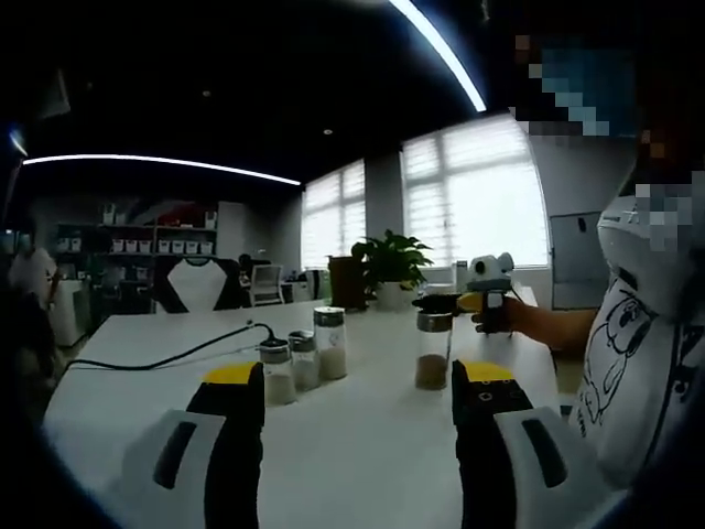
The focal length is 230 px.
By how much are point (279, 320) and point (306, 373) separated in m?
0.562

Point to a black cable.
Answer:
(176, 357)

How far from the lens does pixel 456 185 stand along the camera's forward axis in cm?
245.1

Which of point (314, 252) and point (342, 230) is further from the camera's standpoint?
point (314, 252)

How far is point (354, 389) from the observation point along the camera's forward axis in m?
0.329

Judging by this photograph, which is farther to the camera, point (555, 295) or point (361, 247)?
point (555, 295)

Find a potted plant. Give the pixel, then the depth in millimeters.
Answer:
(389, 265), 1064 millimeters

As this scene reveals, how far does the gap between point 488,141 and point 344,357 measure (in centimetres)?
279.2

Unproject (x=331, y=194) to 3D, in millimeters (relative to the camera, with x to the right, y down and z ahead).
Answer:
(-519, -1193, 3967)

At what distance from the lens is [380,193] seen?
3.151m

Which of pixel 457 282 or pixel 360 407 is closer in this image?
pixel 360 407

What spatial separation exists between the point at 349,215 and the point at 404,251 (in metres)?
2.696

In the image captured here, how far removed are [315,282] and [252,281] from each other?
131.0cm

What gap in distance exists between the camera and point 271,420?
0.227 meters

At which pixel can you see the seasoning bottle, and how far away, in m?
[432,351], 0.317 m

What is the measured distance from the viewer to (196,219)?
4067 millimetres

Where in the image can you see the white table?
(364, 463)

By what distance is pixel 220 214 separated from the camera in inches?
176.13

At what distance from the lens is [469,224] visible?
7.740 feet

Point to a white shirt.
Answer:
[644, 364]

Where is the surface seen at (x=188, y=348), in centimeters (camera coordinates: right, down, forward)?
(-41.9, 21.2, 42.2)

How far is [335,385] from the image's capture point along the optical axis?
13.49 inches
